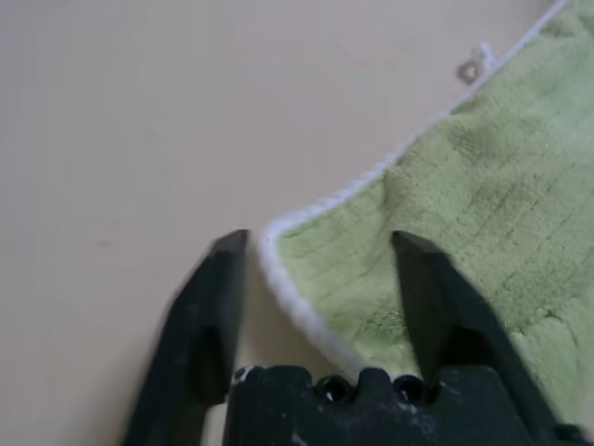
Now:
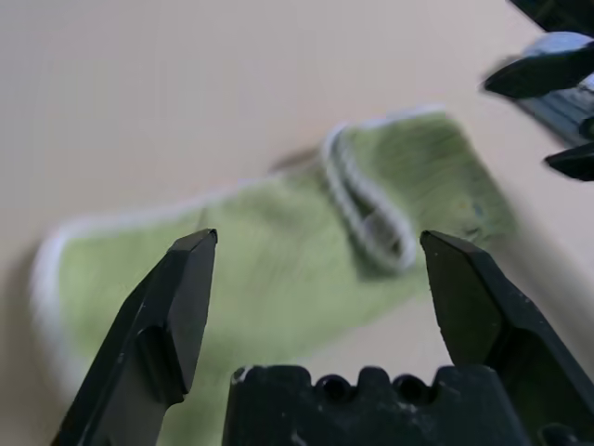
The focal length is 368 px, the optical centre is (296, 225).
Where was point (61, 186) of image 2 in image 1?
[306, 143]
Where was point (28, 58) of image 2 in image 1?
[222, 60]
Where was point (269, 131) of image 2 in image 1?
[462, 42]
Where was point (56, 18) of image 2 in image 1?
[224, 25]
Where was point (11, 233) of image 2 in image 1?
[288, 191]
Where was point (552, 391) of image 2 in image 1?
on the gripper
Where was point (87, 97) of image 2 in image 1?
[283, 70]
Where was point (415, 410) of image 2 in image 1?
on the gripper
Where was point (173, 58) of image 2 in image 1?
[333, 17]
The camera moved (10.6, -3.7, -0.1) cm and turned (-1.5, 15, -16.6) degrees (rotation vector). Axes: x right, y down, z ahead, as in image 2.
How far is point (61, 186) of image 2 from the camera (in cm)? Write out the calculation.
Match in image 1: (306, 143)
Lens distortion: small
Corrected for the turn = (306, 143) rotated by (1.5, -15, 16.6) degrees = (235, 124)
Shift in x = 235 − 61 = 174 px
Pixels from centre = 235 − 296 = -61 px
Depth = (focal length × move right − pixels from centre × move ahead) / shift = (368 × 10.6 − (-61) × (-0.1)) / 174 = (3900.8 − 6.1) / 174 = 3894.7 / 174 = 22.4 cm
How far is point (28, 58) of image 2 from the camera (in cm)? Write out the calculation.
Match in image 1: (222, 60)
Lens distortion: small
Corrected for the turn = (222, 60) rotated by (1.5, -15, 16.6) degrees = (172, 5)
Shift in x = 172 − 28 = 144 px
Pixels from centre = 172 − 296 = -124 px
Depth = (focal length × move right − pixels from centre × move ahead) / shift = (368 × 10.6 − (-124) × (-0.1)) / 144 = (3900.8 − 12.4) / 144 = 3888.4 / 144 = 27.0 cm
